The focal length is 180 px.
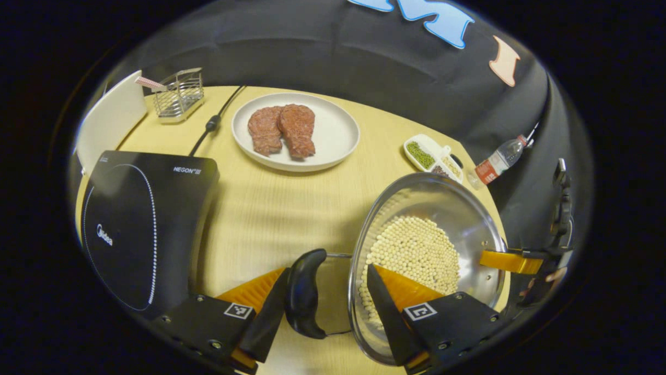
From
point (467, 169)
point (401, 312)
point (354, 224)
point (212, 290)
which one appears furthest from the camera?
point (467, 169)

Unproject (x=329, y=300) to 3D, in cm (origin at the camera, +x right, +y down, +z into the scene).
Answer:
(-0.3, 13.6, 14.9)

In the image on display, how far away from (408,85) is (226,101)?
0.496 meters

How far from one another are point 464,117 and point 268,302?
797 millimetres

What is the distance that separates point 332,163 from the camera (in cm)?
23.0

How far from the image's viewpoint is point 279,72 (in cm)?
35.7

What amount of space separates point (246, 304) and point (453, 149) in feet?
2.200

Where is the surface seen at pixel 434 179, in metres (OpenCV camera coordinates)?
(0.132, -0.012, 0.201)

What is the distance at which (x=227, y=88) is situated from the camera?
0.327 m

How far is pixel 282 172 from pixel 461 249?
0.315 m

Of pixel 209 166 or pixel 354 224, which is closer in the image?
pixel 209 166

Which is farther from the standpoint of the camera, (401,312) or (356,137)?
(356,137)

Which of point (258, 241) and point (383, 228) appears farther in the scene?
point (383, 228)

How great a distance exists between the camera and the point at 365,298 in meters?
0.140

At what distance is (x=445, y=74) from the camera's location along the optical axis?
348 millimetres

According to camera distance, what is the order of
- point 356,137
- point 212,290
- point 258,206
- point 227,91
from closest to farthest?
point 212,290 < point 258,206 < point 356,137 < point 227,91

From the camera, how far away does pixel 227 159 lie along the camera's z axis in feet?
0.697

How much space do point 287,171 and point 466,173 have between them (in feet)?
1.664

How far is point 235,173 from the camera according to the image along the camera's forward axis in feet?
0.672

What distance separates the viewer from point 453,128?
54.2cm

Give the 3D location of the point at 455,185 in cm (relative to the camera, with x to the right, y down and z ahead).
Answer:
(17.7, -0.3, 20.7)

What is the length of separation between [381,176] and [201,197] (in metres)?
0.257

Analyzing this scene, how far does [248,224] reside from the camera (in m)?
0.174
